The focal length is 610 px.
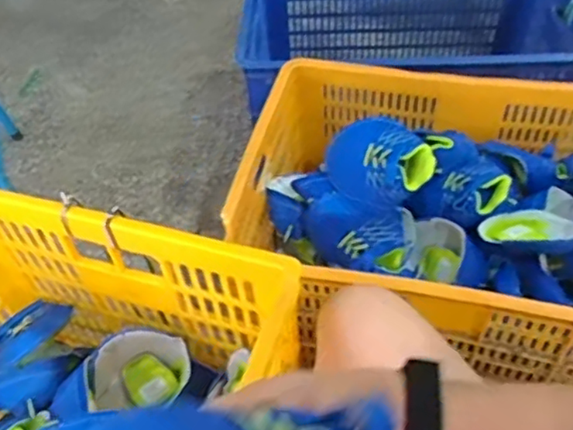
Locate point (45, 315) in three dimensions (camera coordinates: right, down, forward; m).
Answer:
(-0.332, 0.138, 0.825)

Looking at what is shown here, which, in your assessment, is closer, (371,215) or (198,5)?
(371,215)

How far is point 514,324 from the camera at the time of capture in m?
0.746

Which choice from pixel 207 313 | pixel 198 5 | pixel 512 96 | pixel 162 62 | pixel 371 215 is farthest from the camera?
pixel 198 5

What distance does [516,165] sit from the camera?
3.135 ft

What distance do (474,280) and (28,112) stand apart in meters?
1.104

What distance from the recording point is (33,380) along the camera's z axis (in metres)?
0.772

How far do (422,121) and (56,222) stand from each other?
0.602 meters

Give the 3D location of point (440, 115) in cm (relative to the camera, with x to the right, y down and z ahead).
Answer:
(24.8, -16.1, 100.5)

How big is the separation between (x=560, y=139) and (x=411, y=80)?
258 millimetres

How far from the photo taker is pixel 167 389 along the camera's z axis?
804 millimetres

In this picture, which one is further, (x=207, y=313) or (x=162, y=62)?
(x=162, y=62)

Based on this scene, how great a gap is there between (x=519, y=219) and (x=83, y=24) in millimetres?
1388

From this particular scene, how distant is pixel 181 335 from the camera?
814mm

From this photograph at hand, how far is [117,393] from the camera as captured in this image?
80.7 cm

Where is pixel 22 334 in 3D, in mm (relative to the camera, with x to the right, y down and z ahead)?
(-354, 159, 802)

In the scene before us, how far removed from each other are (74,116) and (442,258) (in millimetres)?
961

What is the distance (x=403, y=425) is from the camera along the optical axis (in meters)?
0.367

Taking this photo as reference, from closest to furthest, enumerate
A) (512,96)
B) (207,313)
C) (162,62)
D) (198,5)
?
1. (207,313)
2. (512,96)
3. (162,62)
4. (198,5)

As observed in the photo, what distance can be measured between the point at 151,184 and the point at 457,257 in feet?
2.226

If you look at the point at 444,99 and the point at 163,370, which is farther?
the point at 444,99

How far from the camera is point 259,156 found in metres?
0.917

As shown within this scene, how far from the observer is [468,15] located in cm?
139.7
